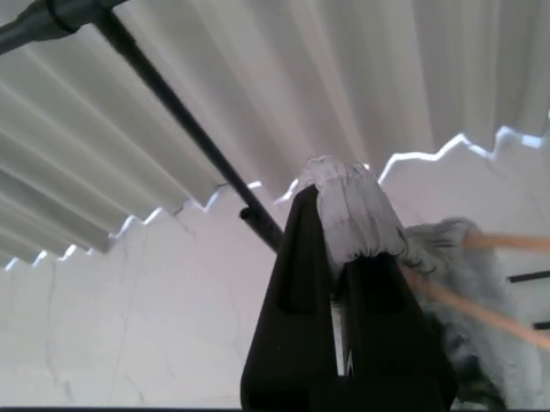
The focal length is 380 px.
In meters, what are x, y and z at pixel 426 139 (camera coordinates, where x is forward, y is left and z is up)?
(1.348, -0.567, 0.249)

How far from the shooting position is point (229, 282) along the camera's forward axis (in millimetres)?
1503

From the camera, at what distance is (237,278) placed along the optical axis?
4.909ft

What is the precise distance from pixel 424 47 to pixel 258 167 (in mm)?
713

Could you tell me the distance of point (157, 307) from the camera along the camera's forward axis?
1594 millimetres

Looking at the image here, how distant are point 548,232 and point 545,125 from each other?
15.56 inches

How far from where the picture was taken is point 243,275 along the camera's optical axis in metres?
1.492

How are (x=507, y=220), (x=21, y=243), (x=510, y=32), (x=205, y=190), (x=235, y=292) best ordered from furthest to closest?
1. (x=21, y=243)
2. (x=205, y=190)
3. (x=235, y=292)
4. (x=507, y=220)
5. (x=510, y=32)

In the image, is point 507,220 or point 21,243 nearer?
point 507,220

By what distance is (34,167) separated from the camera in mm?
1507

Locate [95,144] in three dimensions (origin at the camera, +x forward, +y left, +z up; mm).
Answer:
(1395, 657, 226)

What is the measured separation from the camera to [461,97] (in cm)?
120.9

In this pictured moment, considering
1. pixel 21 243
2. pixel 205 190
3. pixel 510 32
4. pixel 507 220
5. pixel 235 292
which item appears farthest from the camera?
pixel 21 243

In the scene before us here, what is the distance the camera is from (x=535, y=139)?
1.274m

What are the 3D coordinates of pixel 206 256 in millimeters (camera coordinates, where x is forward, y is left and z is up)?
(1612, 289, -220)

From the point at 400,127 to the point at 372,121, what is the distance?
0.389 ft

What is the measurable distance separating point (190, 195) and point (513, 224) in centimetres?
123.9

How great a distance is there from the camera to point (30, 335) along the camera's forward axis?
5.875 feet

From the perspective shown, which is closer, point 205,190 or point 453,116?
point 453,116

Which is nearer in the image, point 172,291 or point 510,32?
point 510,32

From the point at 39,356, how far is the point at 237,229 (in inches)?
42.10

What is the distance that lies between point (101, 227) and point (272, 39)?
1269 millimetres

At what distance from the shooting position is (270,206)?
158.8 centimetres
